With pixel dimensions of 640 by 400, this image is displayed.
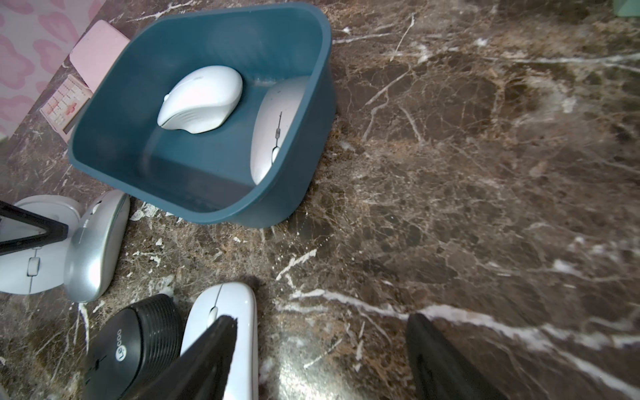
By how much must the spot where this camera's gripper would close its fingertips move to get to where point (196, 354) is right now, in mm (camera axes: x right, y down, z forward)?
(-39, -5, -24)

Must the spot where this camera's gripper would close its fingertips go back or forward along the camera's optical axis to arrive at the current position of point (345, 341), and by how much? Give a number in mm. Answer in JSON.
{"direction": "forward", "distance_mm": 50}

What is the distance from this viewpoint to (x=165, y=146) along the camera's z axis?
0.267 meters

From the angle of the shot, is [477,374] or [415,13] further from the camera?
[415,13]

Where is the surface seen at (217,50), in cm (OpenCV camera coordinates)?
(-10.7, -14.9, 23.9)

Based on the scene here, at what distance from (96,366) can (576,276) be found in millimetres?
318

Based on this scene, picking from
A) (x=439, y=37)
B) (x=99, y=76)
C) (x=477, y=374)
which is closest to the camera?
(x=477, y=374)

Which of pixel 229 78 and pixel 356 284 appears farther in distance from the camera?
pixel 229 78

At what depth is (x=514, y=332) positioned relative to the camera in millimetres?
121

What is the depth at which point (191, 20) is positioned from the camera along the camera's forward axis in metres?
0.217

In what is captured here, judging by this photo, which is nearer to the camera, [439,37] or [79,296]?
[439,37]

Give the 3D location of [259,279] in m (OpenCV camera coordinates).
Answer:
(-0.046, 0.059, 0.178)

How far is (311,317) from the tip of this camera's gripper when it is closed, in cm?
6.7

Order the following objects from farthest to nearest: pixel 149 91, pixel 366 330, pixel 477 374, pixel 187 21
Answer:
pixel 149 91
pixel 187 21
pixel 366 330
pixel 477 374

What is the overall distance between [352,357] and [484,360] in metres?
0.073

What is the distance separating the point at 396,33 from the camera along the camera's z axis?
213 mm

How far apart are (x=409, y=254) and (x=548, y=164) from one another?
101mm

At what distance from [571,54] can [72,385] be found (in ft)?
1.563

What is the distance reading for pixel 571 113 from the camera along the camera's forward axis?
14.6 centimetres

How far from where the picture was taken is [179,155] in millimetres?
255

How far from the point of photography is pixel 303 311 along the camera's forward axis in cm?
16.0

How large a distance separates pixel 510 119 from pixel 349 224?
0.433 ft

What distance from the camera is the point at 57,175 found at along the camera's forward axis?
333mm

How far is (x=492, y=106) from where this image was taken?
0.536ft

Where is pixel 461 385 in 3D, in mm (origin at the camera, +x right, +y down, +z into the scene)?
(39, 47, 60)

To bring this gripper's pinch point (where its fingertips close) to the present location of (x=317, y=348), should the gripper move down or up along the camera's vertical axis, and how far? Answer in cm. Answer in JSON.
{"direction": "down", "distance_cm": 4.2}

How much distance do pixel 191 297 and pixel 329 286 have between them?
0.124 meters
